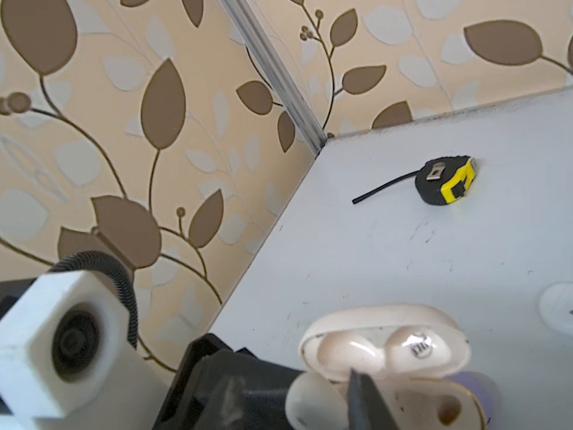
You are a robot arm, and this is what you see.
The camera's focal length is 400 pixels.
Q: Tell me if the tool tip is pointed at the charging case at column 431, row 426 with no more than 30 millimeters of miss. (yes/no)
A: No.
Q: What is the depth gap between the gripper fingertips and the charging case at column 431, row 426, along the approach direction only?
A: 9 millimeters.
